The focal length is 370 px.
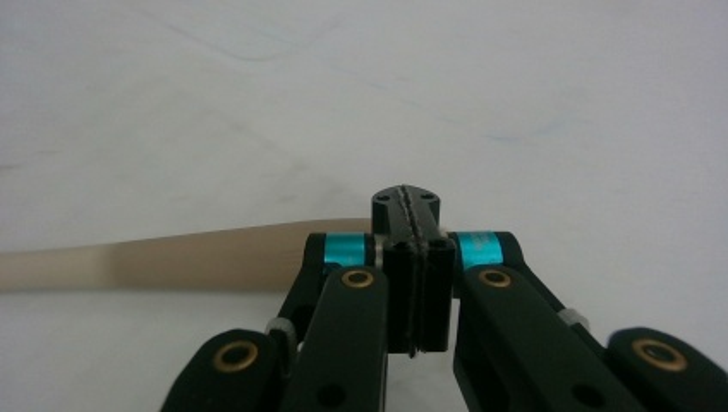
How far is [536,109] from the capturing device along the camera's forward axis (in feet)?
0.678

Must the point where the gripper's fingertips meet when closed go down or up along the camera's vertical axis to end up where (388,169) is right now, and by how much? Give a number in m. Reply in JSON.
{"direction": "up", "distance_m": 0.025}

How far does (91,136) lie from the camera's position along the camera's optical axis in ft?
0.653

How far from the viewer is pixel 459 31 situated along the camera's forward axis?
0.246 m

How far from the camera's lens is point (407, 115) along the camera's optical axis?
205mm

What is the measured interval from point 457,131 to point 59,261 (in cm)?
19.3

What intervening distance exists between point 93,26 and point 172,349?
23.8 cm

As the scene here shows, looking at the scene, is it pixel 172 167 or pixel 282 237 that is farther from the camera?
pixel 172 167

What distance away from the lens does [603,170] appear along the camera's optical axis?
0.182 metres

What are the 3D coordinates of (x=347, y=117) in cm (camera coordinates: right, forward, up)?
(-0.9, 20.5, 4.8)

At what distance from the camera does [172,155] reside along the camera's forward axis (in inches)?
7.54

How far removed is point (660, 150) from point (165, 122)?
26.1 centimetres

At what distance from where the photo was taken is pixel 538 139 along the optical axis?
0.637ft

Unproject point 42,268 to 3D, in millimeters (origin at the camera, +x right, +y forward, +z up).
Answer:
(-134, 155, -26)

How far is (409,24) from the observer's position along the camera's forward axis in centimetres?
25.0

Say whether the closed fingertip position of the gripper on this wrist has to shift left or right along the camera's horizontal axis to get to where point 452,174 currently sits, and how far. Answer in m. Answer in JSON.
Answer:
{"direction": "right", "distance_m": 0.035}

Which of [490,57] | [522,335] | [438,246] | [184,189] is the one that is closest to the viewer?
[522,335]

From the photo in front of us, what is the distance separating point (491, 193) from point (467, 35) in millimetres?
125

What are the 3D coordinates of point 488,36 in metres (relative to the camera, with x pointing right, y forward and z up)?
(0.081, 0.242, 0.110)

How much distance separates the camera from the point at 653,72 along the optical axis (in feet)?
0.725

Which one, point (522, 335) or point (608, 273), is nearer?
point (522, 335)

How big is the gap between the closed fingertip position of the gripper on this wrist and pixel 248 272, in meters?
0.067

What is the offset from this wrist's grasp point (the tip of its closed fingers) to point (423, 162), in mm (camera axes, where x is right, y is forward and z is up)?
(21, 75, 28)

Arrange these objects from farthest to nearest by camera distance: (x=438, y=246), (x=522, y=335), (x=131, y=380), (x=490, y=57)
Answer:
(x=490, y=57) > (x=131, y=380) > (x=438, y=246) > (x=522, y=335)

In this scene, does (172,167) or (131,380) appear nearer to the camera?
(131,380)

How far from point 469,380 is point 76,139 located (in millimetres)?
226

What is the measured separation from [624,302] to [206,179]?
0.627ft
